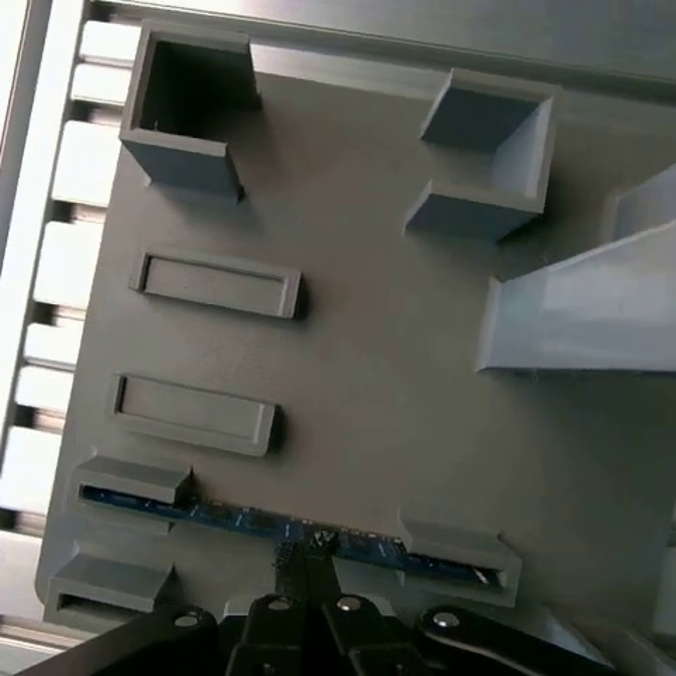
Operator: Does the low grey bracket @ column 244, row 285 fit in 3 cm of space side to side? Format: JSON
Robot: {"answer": true}
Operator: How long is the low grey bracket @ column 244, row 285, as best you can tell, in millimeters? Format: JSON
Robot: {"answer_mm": 56}
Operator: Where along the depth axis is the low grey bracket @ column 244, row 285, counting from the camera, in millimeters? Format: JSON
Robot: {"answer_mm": 191}
